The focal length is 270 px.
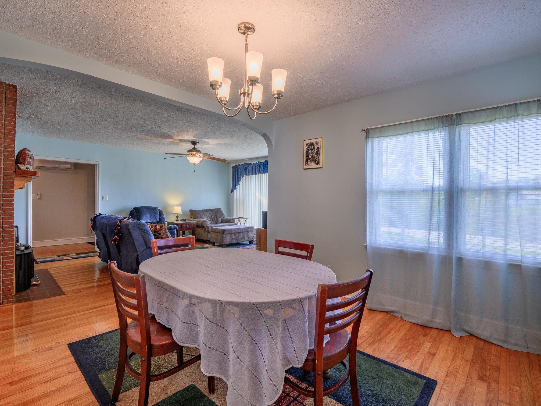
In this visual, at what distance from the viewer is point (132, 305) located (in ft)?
4.16

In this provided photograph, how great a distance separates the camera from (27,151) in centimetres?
313

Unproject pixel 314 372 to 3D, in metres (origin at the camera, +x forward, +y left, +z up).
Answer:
(1.22, -0.20, -0.78)

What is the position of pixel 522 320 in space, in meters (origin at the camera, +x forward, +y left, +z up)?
(2.15, -2.05, -0.96)

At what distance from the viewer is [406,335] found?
7.83ft

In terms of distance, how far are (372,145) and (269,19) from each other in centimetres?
176

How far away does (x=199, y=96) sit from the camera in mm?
3119

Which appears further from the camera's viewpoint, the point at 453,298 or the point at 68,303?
the point at 68,303

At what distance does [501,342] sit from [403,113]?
7.43 feet

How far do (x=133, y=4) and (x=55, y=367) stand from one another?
244cm

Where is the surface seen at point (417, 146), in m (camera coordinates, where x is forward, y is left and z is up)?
(2.71, -1.49, 0.57)

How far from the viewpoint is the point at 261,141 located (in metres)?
5.85

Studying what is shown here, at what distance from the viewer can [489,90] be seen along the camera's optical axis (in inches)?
92.7

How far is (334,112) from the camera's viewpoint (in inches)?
133

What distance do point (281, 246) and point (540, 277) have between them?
2.08 meters

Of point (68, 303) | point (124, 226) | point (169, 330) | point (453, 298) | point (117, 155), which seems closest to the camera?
point (169, 330)

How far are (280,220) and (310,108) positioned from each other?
1609 millimetres

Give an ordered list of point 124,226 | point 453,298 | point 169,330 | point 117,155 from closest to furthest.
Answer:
1. point 169,330
2. point 453,298
3. point 124,226
4. point 117,155

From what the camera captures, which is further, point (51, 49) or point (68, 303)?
point (68, 303)

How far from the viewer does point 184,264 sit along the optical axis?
1.82 meters

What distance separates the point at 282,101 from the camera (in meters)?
3.26

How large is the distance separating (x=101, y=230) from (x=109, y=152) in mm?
3100

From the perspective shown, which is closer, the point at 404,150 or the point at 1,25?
the point at 1,25
